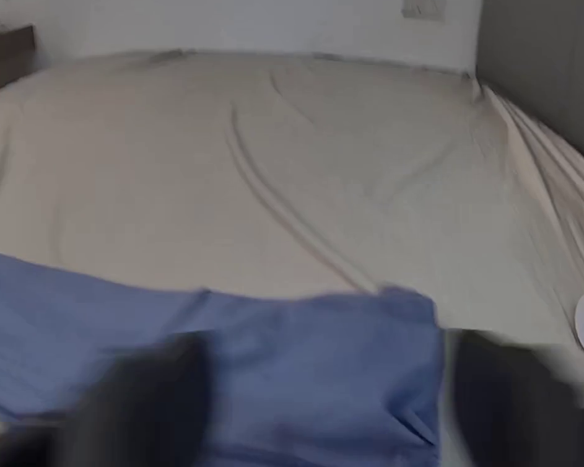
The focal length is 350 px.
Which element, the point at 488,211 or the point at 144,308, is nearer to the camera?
the point at 144,308

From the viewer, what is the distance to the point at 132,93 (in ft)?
3.007

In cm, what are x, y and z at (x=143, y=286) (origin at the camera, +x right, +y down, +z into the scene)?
(-15.4, 5.8, 34.6)

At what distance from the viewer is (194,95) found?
0.887m

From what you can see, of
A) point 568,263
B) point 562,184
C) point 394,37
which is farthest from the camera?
point 394,37

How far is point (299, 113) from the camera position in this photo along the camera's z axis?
77.0cm

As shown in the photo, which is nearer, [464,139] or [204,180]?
[204,180]

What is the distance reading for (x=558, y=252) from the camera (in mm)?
370

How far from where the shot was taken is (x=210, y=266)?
375 millimetres

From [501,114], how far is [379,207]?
665 mm

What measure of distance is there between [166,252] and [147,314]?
9.8 cm

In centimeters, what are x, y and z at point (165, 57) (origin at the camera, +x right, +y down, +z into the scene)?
(-57.8, -74.7, 135.3)

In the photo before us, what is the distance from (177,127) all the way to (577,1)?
3.092 ft

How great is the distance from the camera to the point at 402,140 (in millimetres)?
652

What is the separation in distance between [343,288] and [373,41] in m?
1.239

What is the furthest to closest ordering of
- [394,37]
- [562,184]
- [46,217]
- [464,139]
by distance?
[394,37]
[464,139]
[562,184]
[46,217]

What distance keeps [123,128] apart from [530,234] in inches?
31.00

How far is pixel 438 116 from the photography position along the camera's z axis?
0.791 m

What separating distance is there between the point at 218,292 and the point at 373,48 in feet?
4.184

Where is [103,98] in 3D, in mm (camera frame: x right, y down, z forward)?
(-560, -367, 882)

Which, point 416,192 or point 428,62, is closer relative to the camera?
point 416,192

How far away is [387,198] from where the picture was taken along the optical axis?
48.1cm

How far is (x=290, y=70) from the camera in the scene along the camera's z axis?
110.5cm
